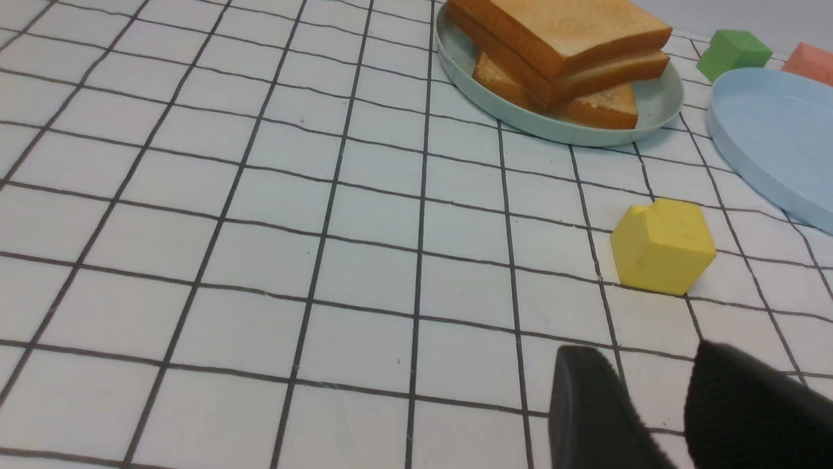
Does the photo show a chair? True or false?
false

